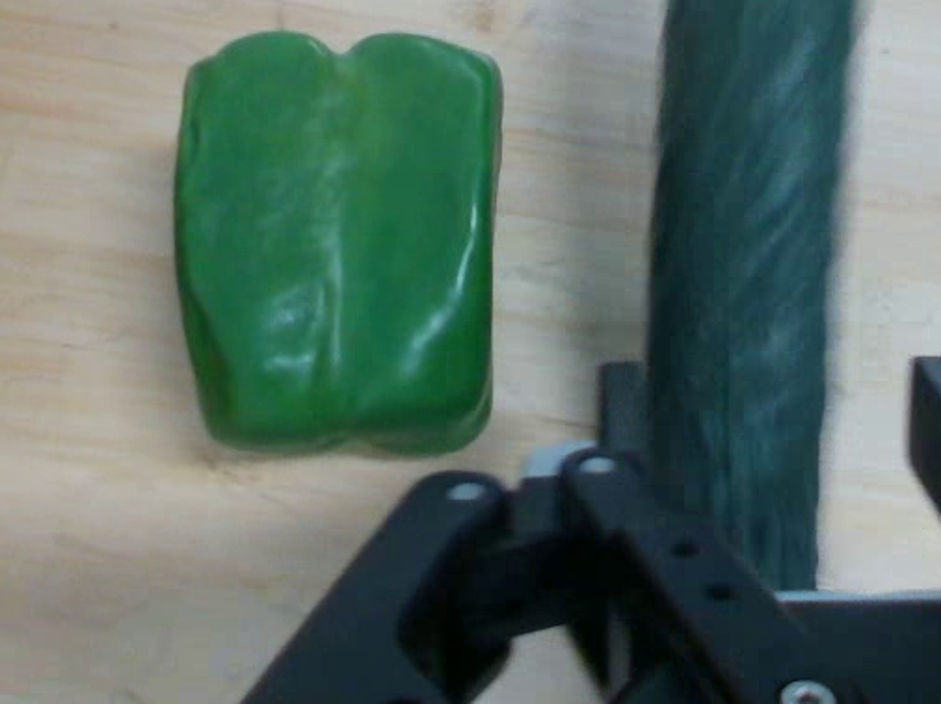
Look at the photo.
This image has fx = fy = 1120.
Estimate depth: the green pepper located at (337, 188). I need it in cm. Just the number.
20.8
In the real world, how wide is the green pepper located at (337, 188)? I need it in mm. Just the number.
56
